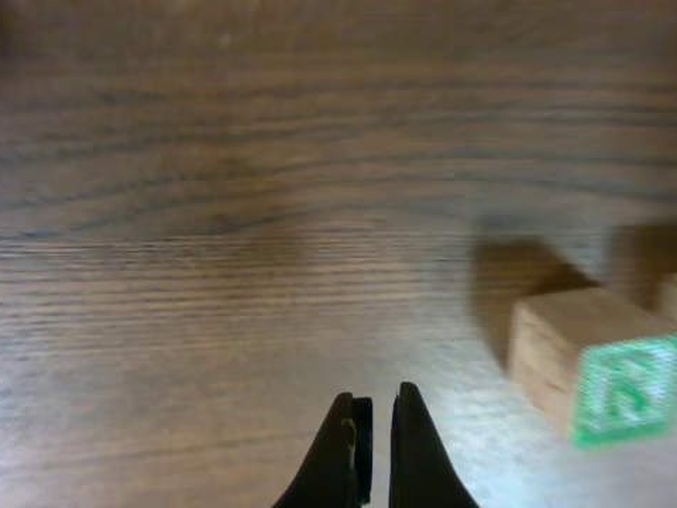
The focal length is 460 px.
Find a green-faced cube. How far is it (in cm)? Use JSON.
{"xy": [600, 354], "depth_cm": 10.8}
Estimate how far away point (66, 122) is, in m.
0.095
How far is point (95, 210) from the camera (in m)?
0.102
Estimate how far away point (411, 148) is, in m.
0.113
